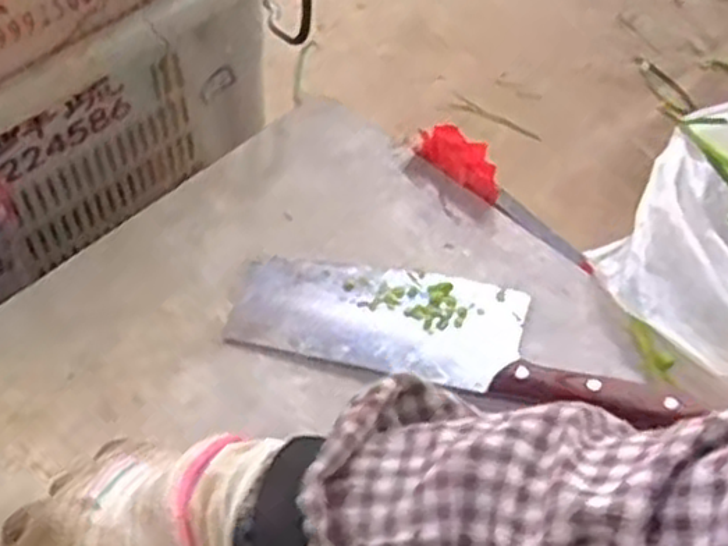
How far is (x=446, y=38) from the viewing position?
123.9 centimetres

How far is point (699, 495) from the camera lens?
29.1cm

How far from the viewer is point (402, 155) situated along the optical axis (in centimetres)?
68.1

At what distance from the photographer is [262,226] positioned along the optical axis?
2.127 ft

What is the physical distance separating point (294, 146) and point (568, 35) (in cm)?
82.2

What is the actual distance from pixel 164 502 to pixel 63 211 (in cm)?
46.0

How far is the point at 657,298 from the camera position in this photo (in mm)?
580

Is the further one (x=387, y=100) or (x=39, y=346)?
(x=387, y=100)

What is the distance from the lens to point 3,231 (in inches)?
29.34

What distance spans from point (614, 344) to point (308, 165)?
0.251 m

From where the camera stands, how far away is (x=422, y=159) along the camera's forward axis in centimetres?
68.0

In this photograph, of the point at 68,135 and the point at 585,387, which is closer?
the point at 585,387

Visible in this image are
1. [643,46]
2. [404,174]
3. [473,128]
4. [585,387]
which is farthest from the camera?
[643,46]

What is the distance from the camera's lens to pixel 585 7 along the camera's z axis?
52.70 inches

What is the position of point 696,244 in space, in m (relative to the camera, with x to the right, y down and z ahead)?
(0.207, -0.018, 0.585)

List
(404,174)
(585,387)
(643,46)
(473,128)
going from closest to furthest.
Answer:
(585,387)
(404,174)
(473,128)
(643,46)

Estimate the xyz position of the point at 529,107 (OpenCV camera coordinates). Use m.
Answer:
(0.218, -0.217, 1.234)

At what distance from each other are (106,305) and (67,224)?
235mm

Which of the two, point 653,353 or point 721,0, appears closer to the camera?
point 653,353

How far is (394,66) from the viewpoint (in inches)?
47.02

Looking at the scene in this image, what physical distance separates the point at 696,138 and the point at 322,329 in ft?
0.992

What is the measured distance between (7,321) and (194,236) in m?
0.130

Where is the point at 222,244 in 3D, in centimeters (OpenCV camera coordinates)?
(-9.6, -1.9, 63.7)
